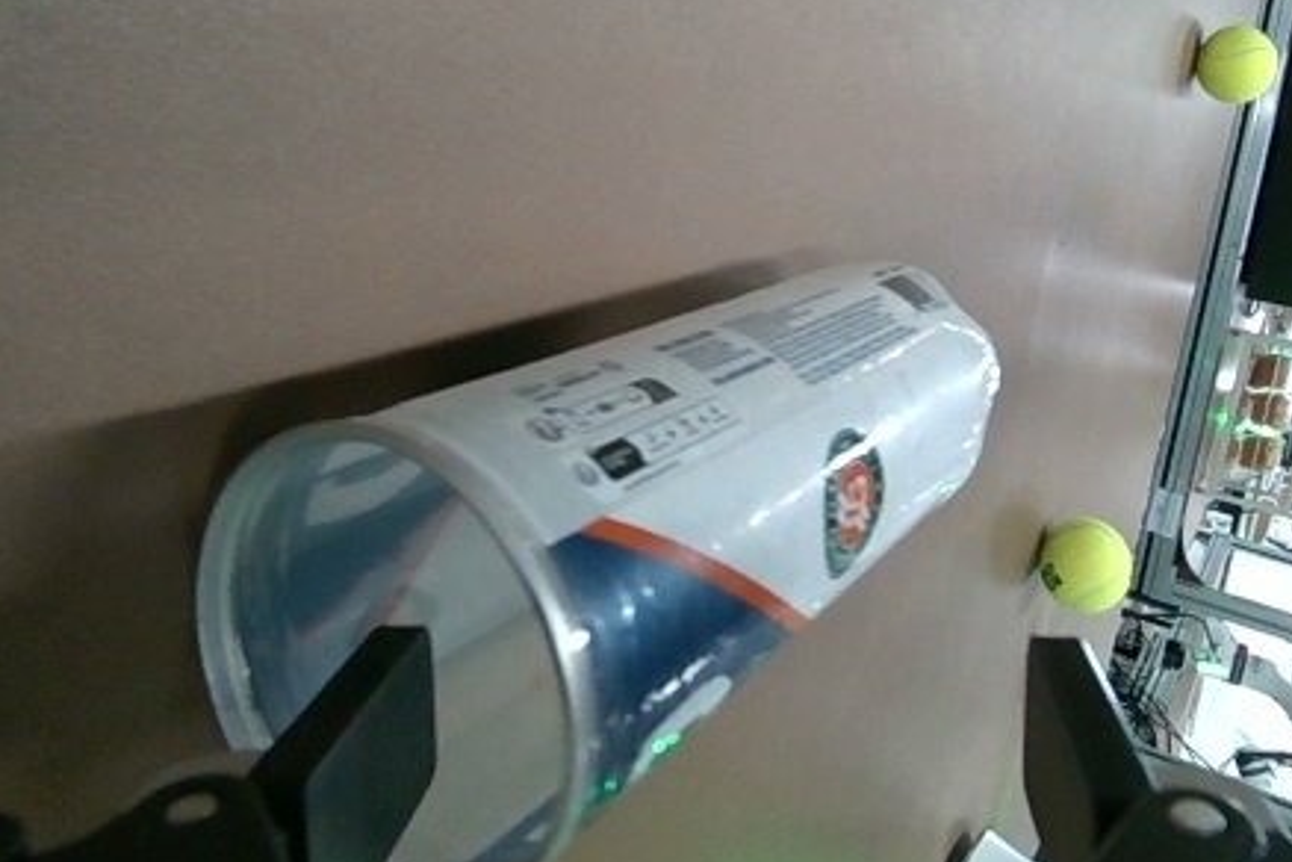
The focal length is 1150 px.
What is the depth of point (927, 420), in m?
0.28
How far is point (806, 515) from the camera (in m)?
0.22
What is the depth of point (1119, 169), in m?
0.81
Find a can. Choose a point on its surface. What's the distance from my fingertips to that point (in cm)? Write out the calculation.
Where the fingertips would meet: at (731, 711), depth ≈ 16.4 cm
Can: at (606, 523), depth ≈ 17.6 cm
Forward = object depth - fingertip depth = 17.6 - 16.4 = 1.2 cm
Right of the fingertips ≈ -2.0 cm
Down from the fingertips ≈ -2.4 cm
Distance = sqrt(forward^2 + right^2 + down^2) = sqrt(1.2^2 + (-2.0)^2 + (-2.4)^2) = 3.3 cm
